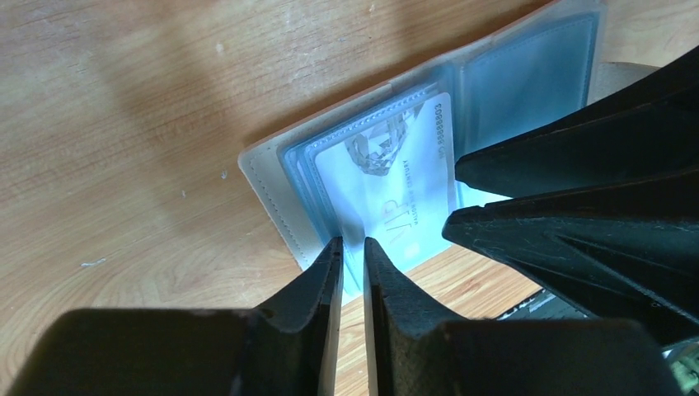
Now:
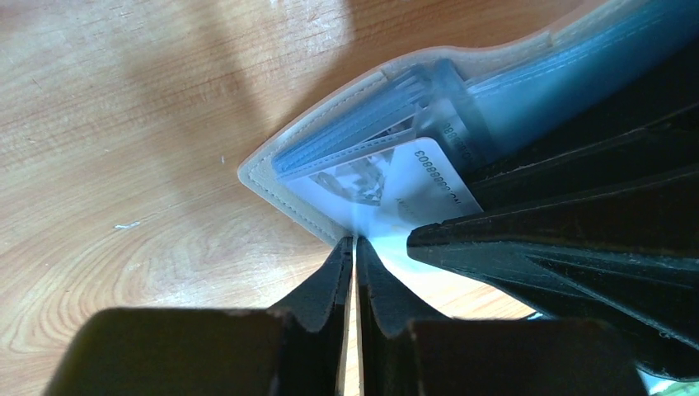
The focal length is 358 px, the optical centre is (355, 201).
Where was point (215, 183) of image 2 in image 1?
[178, 216]
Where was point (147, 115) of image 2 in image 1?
[107, 159]
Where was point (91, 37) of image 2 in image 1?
[49, 92]
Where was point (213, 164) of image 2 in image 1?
[174, 198]
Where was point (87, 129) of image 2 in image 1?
[49, 175]
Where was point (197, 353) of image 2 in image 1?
on the gripper
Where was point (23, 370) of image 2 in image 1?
out of view
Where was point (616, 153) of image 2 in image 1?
moved
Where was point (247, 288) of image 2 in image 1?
hidden
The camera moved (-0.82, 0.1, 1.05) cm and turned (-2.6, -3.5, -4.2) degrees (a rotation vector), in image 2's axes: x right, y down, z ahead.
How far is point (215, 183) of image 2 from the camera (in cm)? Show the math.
Same point in image 1: (178, 216)
Lens distortion: small
Without the rotation = (178, 216) rotated by (2.6, 3.5, 4.2) degrees = (204, 188)
Shift in x = 204 − 215 = -11 px
Pixels from centre = 204 − 355 = -151 px
Depth = (focal length × move right − pixels from centre × move ahead) ÷ shift = (358 × (-0.82) − (-151) × 1.05) ÷ (-11) = (-293.56 − (-158.55)) ÷ (-11) = -135.01 ÷ (-11) = 12.3 cm
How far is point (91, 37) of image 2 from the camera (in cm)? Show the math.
Same point in image 1: (49, 92)
Lens distortion: small
Without the rotation = (49, 92) rotated by (2.6, 3.5, 4.2) degrees = (89, 59)
Shift in y = 59 − 37 = 22 px
Pixels from centre = 59 − 201 = -142 px
Depth = (focal length × move down − pixels from centre × move ahead) ÷ shift = (358 × 0.1 − (-142) × 1.05) ÷ 22 = (35.8 − (-149.1)) ÷ 22 = 184.9 ÷ 22 = 8.4 cm
